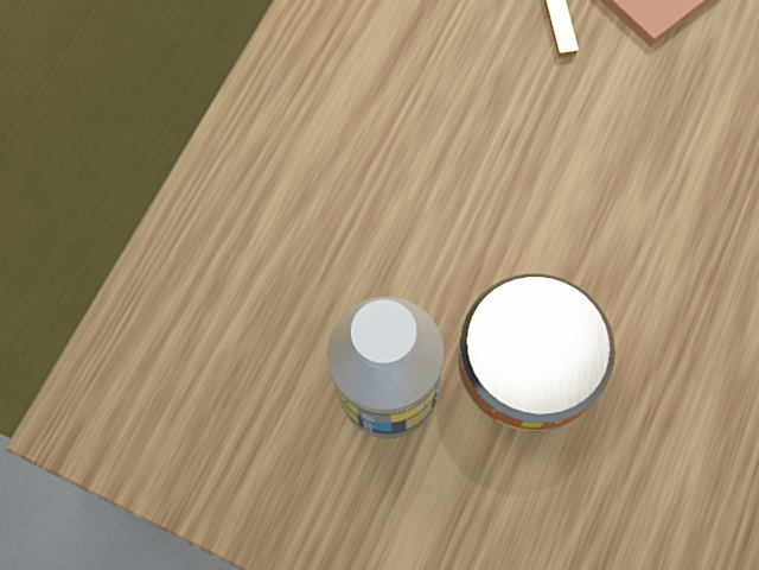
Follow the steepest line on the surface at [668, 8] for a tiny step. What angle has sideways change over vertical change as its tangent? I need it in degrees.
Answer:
~90°
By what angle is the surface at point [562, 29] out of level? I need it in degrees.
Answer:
~1°
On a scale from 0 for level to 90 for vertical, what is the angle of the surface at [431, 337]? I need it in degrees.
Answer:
~56°
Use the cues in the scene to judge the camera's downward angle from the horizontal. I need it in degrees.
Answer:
~71°
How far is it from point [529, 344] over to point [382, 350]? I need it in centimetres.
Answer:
~12 cm
